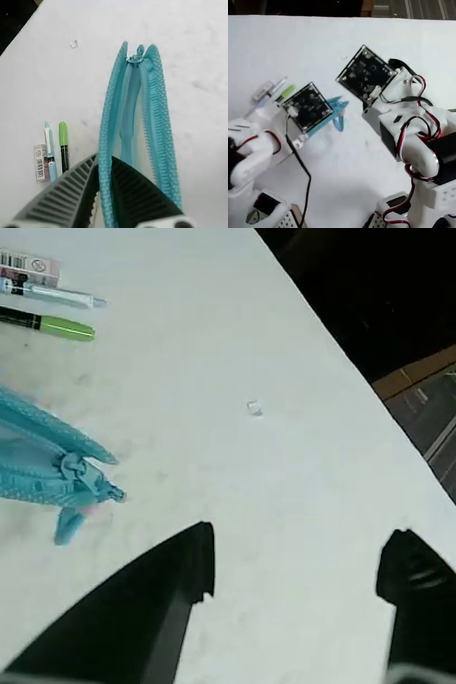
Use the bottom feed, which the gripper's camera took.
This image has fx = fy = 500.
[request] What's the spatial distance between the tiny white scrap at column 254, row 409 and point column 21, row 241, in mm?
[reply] About 234 millimeters apart.
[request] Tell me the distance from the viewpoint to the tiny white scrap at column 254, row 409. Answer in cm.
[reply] Close to 45.9 centimeters.
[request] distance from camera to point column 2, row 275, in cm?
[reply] It's 38.1 centimeters away.
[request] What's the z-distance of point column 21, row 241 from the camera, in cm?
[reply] The depth is 40.4 centimeters.
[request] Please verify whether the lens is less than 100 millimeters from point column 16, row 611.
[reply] no
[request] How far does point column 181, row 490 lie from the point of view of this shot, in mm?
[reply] About 402 millimeters from the camera.
